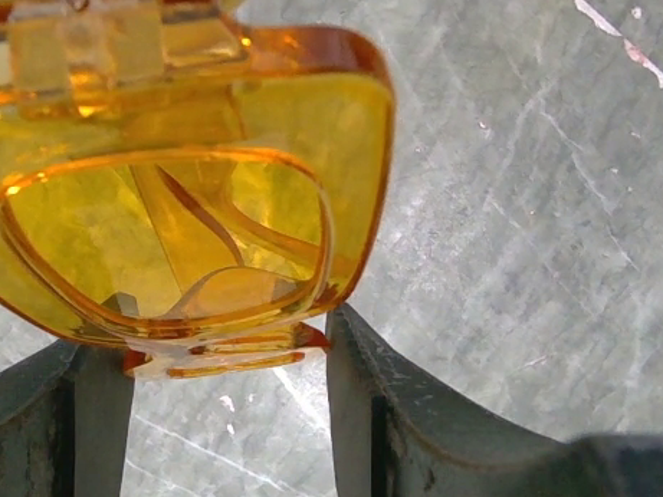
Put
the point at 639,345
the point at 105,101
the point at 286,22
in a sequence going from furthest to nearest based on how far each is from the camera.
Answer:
the point at 639,345
the point at 286,22
the point at 105,101

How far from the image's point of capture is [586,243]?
0.238 m

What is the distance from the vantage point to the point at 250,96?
0.067 m

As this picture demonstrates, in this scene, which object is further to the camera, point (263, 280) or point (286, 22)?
point (286, 22)

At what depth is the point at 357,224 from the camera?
0.091 metres

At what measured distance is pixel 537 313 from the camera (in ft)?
0.807

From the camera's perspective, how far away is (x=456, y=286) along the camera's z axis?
9.45 inches

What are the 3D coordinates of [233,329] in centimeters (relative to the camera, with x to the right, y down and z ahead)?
(-1.8, 1.5, 11.4)

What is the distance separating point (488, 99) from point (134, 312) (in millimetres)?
157

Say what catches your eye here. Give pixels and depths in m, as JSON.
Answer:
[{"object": "sunglasses", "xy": [127, 197], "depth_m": 0.078}]

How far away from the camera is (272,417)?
0.832 ft

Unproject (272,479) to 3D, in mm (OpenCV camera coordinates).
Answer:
(-26, 98, 264)

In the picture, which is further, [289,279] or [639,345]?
[639,345]

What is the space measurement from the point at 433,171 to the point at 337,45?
160 millimetres

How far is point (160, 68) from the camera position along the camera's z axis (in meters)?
0.064

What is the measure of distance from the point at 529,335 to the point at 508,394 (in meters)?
0.027

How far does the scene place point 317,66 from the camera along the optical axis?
67mm

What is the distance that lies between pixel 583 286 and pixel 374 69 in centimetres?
19.8
